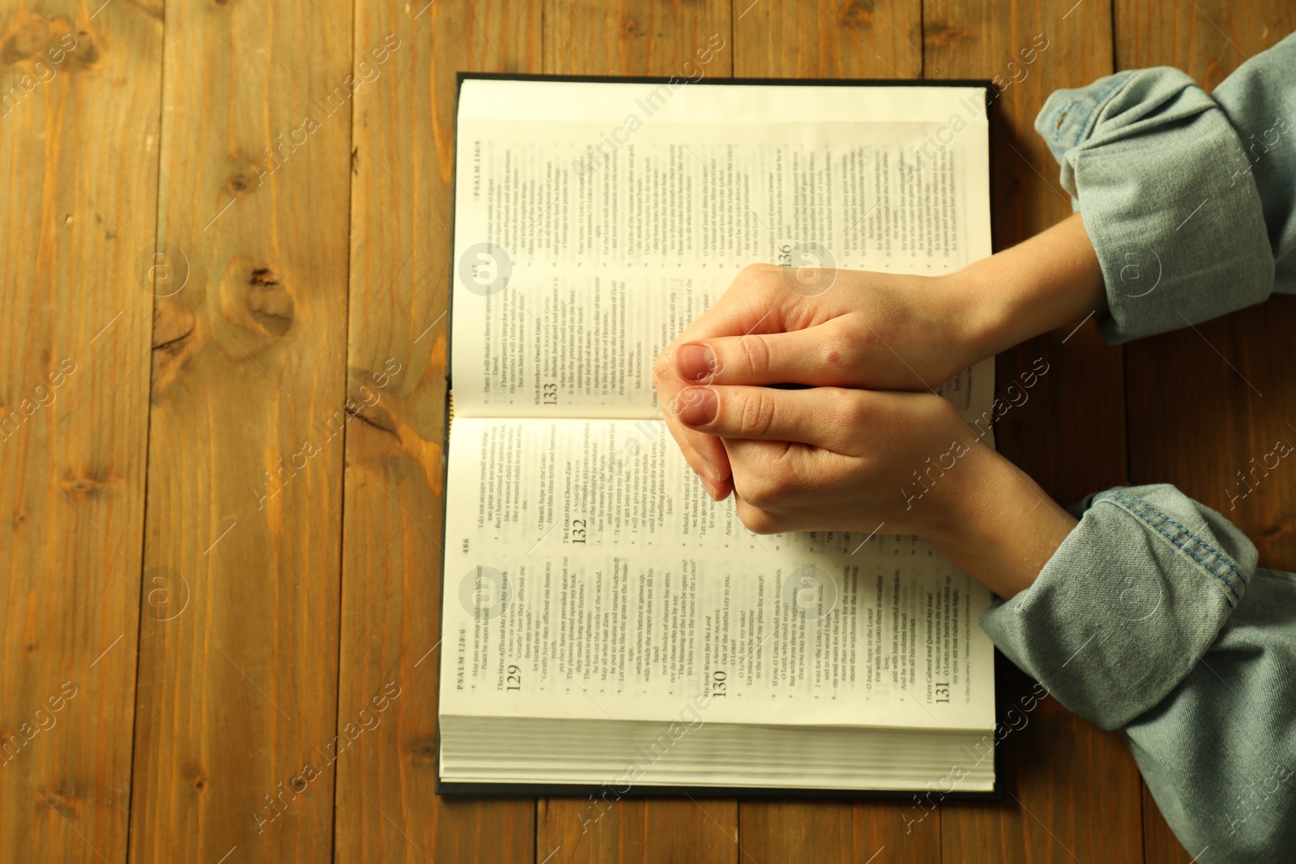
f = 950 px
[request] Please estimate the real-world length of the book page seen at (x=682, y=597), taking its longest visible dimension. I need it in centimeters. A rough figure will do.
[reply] Roughly 22 cm
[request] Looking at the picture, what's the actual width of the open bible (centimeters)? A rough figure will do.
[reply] Roughly 28 cm
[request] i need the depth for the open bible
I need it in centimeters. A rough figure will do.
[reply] Roughly 37 cm
